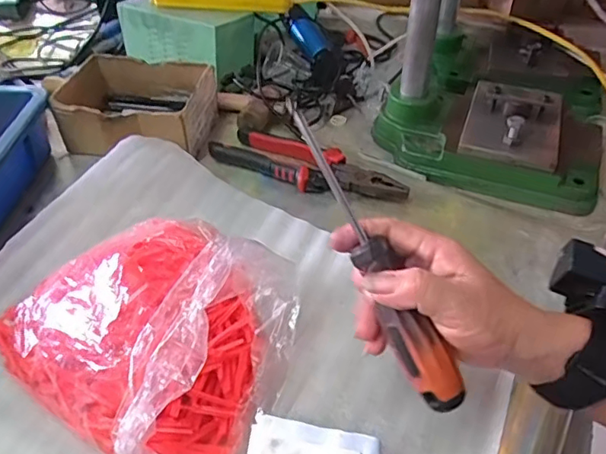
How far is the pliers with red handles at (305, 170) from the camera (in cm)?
59.2
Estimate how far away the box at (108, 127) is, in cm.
64.9
